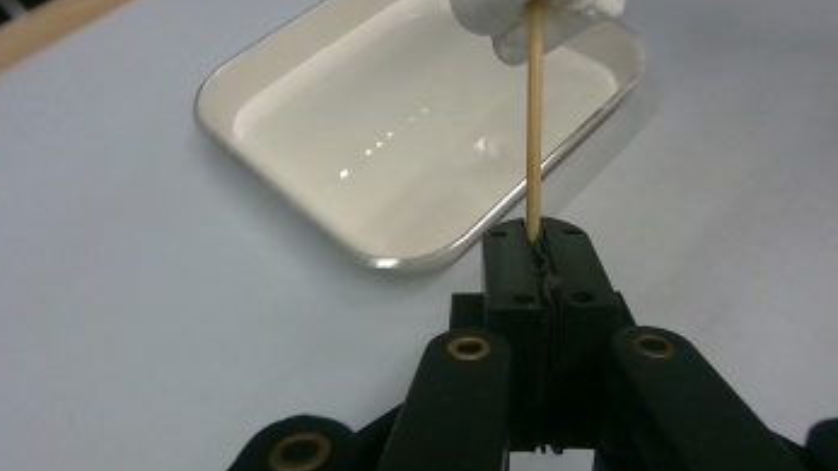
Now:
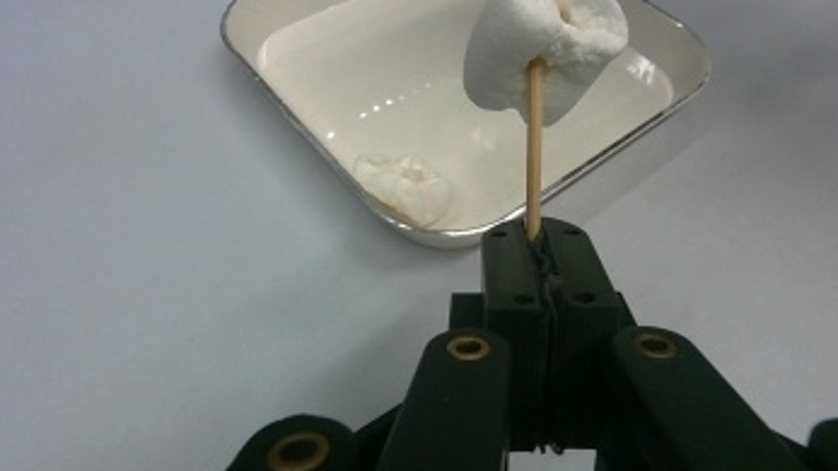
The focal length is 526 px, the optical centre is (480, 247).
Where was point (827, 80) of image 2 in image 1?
[767, 42]
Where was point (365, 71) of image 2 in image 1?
[330, 123]
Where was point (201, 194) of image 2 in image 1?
[202, 265]
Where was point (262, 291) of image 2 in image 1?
[266, 343]
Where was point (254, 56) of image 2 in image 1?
[229, 132]
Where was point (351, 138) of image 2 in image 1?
[325, 189]
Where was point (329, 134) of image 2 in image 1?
[305, 190]
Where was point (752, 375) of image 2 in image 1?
[720, 341]
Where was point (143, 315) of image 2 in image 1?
[168, 382]
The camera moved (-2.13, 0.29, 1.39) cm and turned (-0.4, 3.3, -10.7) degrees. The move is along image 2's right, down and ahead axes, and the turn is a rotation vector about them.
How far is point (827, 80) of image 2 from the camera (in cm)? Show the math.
In image 1: (767, 42)
Lens distortion: small
With the camera's turn undone = (767, 42) rotated by (0.4, -3.3, 10.7) degrees = (762, 97)
Disparity in x = 762 - 827 = -65 px
Pixels from centre = 762 - 480 = 282 px
Depth = (focal length · move right - pixels from centre · move ahead) / disparity = (526 · (-2.13) - 282 · 1.39) / (-65) = (-1120.38 - 391.98) / (-65) = -1512.36 / (-65) = 23.3 cm
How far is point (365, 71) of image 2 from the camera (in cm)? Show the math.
In image 1: (330, 123)
Lens distortion: small
With the camera's turn undone = (330, 123) rotated by (0.4, -3.3, 10.7) degrees = (323, 88)
Disparity in x = 323 - 365 = -42 px
Pixels from centre = 323 - 480 = -157 px
Depth = (focal length · move right - pixels from centre · move ahead) / disparity = (526 · (-2.13) - (-157) · 1.39) / (-42) = (-1120.38 - (-218.23)) / (-42) = -902.15 / (-42) = 21.5 cm
